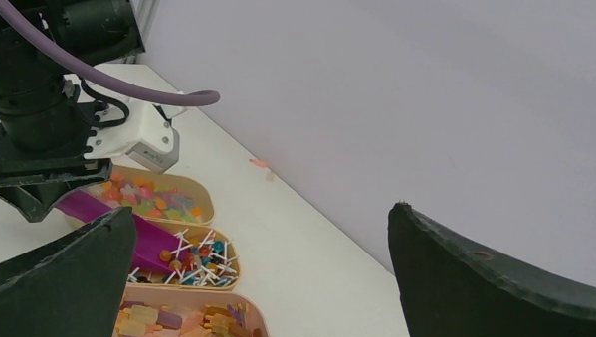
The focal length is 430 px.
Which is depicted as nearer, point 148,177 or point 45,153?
point 45,153

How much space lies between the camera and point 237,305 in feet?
1.575

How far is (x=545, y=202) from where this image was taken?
2.015 ft

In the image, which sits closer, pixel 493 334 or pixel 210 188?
pixel 493 334

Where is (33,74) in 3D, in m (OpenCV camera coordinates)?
(-0.191, -0.068, 0.293)

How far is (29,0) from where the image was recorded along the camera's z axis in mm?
264

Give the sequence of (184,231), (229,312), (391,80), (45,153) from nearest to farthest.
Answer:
(45,153) → (229,312) → (184,231) → (391,80)

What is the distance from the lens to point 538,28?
582mm

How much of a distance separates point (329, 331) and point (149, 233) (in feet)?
0.879

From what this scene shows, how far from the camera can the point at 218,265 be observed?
0.527 meters

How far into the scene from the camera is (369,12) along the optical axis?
2.284ft

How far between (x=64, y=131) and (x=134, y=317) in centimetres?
20.6

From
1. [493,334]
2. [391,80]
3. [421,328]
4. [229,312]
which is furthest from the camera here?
[391,80]

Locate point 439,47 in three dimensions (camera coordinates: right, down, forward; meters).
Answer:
(0.208, -0.180, 0.651)

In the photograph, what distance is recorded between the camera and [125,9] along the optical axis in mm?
288

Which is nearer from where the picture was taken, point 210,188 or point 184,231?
point 184,231

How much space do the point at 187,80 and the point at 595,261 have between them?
78.5 centimetres

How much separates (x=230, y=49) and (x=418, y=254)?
0.796 m

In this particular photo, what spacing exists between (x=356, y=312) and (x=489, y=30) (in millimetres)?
439

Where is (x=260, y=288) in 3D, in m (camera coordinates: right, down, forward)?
(-0.052, 0.161, 0.575)

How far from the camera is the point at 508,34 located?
60.1 cm

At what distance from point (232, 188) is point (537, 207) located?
0.460 metres

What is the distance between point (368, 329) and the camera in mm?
612
